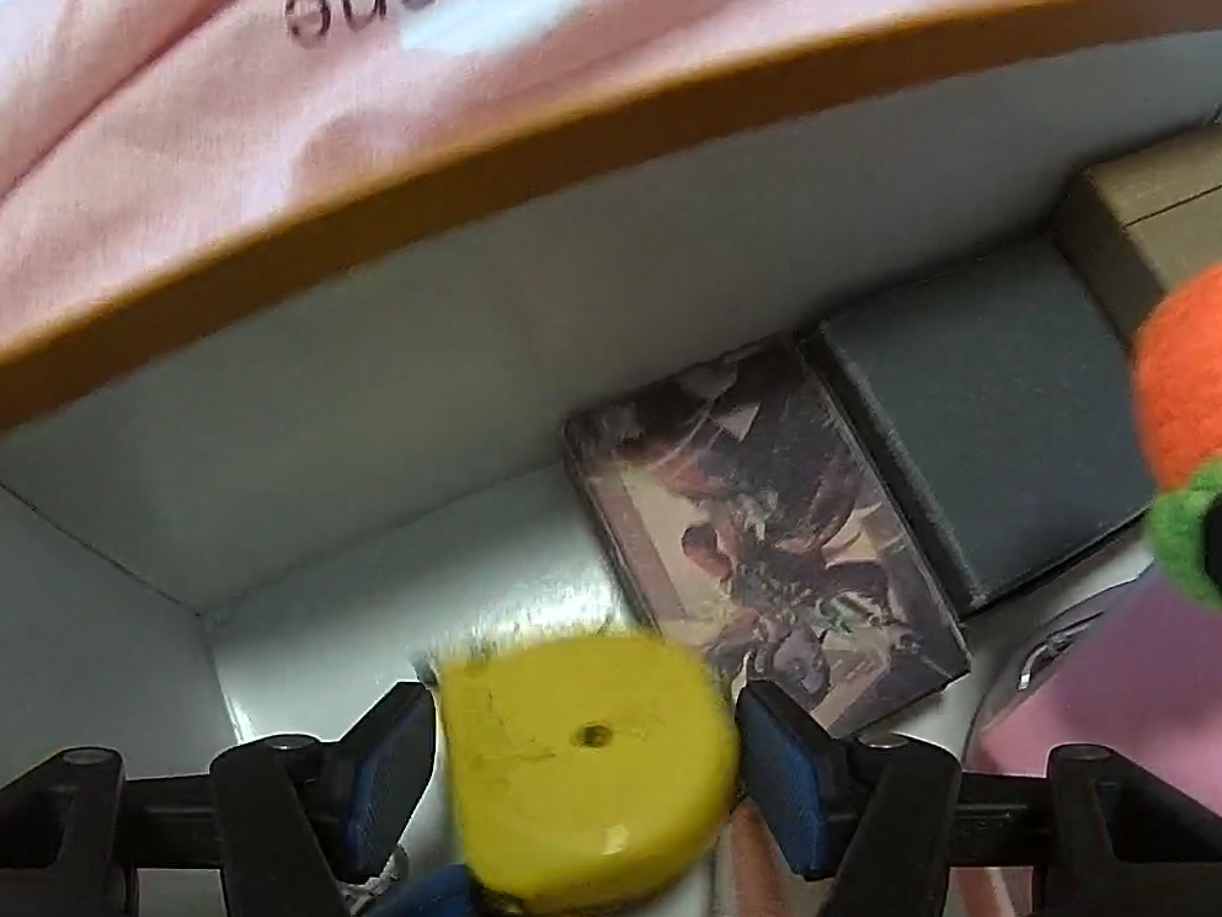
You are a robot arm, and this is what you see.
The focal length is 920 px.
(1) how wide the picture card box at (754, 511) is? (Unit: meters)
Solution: 0.058
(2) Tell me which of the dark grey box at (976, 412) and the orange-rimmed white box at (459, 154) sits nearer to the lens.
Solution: orange-rimmed white box
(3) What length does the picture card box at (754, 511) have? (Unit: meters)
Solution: 0.084
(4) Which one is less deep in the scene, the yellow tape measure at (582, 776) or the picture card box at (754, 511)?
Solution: yellow tape measure
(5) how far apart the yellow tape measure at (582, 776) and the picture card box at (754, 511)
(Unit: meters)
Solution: 0.077
